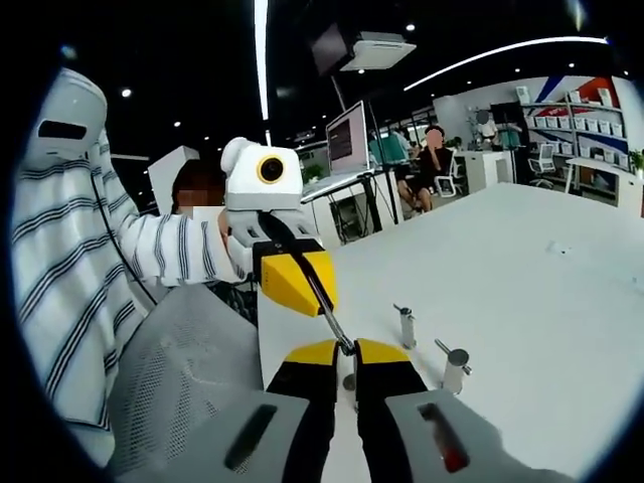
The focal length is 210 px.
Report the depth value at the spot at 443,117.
4.555 metres.
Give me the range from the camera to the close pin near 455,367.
0.136 metres.
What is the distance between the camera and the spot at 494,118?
2.411 metres.
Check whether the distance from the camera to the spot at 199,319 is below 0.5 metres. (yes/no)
Yes.
